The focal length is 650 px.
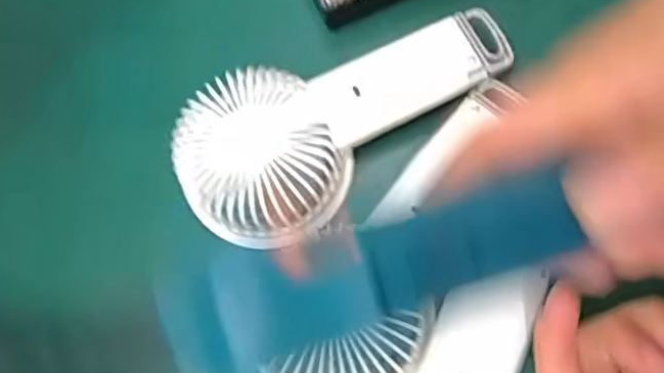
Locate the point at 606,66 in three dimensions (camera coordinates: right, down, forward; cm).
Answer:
(7.7, -3.4, 17.1)

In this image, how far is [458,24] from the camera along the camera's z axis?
0.34 meters

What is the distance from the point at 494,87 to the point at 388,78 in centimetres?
5.7

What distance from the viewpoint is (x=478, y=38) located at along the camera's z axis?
13.32 inches

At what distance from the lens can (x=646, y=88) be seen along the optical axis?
0.16m

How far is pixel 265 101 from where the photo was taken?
324 millimetres

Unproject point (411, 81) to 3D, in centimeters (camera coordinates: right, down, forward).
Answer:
(4.3, -5.6, 33.0)

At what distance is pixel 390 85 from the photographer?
1.080ft

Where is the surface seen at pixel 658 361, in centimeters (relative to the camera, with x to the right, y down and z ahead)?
(11.7, 6.2, 22.5)

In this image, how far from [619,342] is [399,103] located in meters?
0.16

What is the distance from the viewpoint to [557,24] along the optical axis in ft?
1.15

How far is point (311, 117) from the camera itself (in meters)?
0.32

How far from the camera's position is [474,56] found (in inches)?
12.89

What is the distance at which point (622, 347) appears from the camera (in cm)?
22.8
